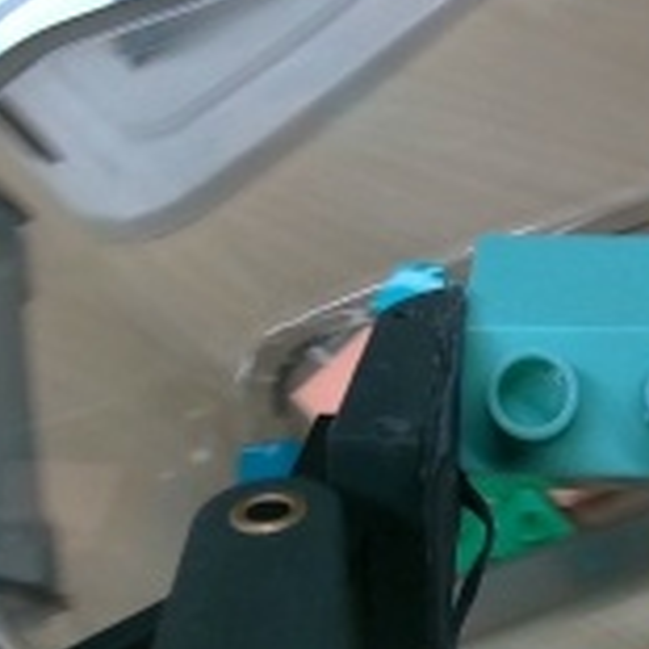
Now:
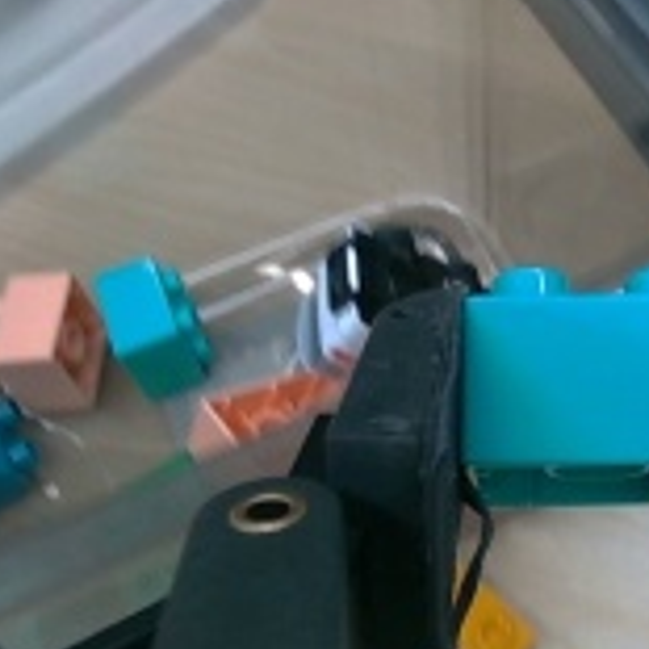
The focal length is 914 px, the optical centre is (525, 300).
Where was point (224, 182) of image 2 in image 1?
[525, 150]
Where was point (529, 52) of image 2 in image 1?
out of view
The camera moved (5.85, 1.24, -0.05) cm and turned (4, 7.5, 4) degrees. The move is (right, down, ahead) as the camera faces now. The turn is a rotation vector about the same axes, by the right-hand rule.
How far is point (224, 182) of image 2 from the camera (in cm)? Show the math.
Match in image 1: (525, 150)
Lens distortion: small
Corrected for the turn = (525, 150) rotated by (-4, -7.5, -4) degrees = (397, 218)
Parallax in x = 397 - 224 = 173 px
Pixels from centre = 397 - 525 = -128 px
Depth = (focal length × move right - pixels from centre × move ahead) / parallax = (914 × 5.85 - (-128) × (-0.05)) / 173 = (5346.9 - 6.4) / 173 = 5340.5 / 173 = 30.9 cm
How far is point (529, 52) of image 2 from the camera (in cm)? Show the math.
Match in image 1: out of view, so can't triangulate
Depth by eye ≈ 24.2 cm
